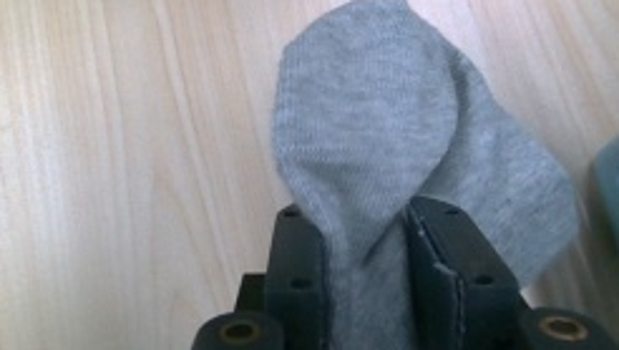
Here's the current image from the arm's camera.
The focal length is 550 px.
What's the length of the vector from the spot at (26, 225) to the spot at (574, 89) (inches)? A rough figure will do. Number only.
8
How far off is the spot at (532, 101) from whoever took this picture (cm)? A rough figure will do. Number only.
18
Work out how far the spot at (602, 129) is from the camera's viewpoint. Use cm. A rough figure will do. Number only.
18
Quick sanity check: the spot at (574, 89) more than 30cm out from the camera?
no
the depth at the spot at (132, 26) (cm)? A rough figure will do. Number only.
20
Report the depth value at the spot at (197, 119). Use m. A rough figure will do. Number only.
0.19
